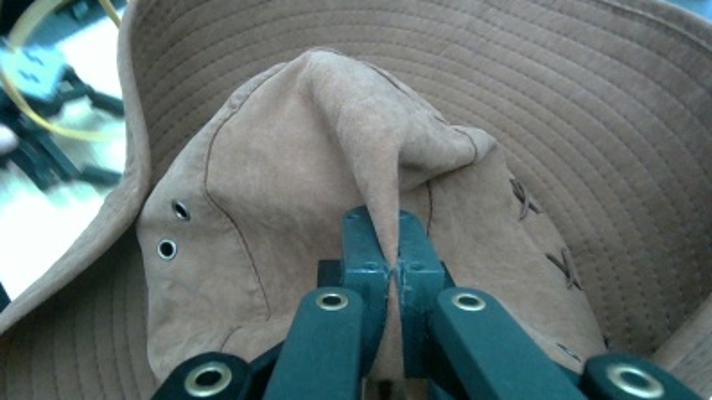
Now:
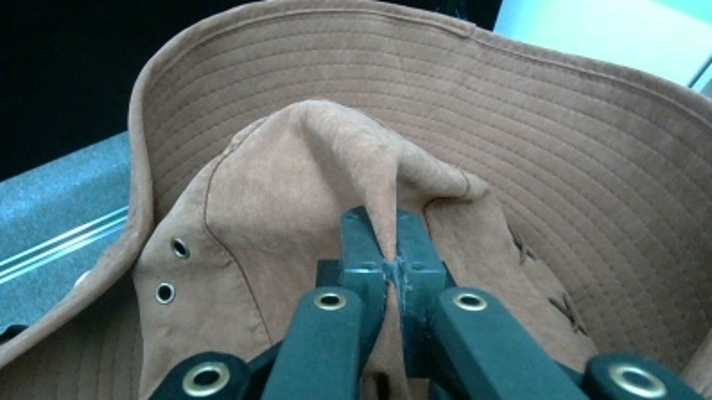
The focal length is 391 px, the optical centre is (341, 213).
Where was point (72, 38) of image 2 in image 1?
out of view
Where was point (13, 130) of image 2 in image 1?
out of view
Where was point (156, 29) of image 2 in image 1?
out of view
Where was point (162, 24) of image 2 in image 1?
out of view
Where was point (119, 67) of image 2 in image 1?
out of view
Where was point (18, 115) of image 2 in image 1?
out of view
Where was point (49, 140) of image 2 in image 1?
out of view
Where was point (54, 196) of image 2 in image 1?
out of view
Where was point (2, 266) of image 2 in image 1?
out of view
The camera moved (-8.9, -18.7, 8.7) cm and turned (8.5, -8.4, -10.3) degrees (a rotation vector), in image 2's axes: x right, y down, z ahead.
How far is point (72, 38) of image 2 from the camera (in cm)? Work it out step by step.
Match in image 1: out of view, so can't triangulate
Estimated depth ≈ 103.3 cm
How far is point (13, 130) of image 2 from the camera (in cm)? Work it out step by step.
Match in image 1: out of view, so can't triangulate
Estimated depth ≈ 115.2 cm
